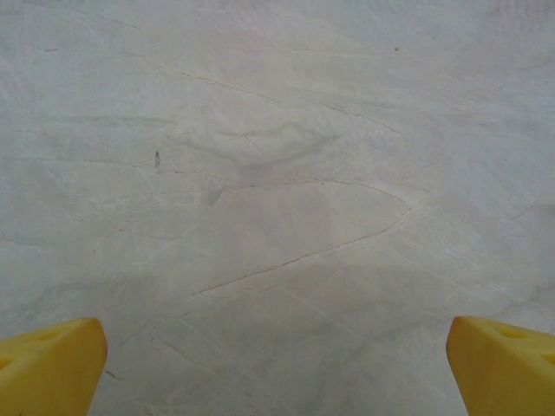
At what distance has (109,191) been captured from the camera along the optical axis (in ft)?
0.56

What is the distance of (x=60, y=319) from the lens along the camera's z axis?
134 mm

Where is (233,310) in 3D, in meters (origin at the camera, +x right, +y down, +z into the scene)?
(-0.016, 0.042, 0.141)

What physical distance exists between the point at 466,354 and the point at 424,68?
238 millimetres

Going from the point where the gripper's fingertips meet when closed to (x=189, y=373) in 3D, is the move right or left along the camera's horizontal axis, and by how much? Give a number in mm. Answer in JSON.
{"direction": "left", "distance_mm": 32}

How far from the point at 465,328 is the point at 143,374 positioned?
109 mm

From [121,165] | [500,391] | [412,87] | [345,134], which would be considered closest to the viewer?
[500,391]

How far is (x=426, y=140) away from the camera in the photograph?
0.695 feet

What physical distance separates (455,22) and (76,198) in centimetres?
34.4

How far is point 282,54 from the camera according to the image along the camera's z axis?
25.8 centimetres

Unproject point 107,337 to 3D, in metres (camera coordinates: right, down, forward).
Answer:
(-0.064, 0.050, 0.131)

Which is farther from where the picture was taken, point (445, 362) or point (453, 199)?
point (453, 199)

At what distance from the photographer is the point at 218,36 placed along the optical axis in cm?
26.6

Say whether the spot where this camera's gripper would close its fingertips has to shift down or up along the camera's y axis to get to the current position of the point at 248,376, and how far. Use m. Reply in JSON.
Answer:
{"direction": "down", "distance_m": 0.028}

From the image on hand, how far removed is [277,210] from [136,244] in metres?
0.07

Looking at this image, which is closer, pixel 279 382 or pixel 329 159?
pixel 279 382

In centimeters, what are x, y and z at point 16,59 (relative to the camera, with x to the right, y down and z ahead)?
(-17.6, -10.3, 23.1)

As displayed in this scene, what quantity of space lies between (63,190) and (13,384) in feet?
0.42

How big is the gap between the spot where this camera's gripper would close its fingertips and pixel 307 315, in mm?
52

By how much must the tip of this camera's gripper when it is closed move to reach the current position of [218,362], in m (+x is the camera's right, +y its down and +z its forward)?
(-0.022, 0.023, 0.036)

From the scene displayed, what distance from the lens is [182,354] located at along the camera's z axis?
13.0 centimetres

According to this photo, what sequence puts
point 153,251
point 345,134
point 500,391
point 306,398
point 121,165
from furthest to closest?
1. point 345,134
2. point 121,165
3. point 153,251
4. point 306,398
5. point 500,391

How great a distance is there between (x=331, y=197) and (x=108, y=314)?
0.12 meters

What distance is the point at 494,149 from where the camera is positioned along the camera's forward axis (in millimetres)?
212

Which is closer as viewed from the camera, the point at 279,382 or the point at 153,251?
the point at 279,382

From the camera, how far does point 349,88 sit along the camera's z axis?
9.37 inches

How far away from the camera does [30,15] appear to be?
0.872 feet
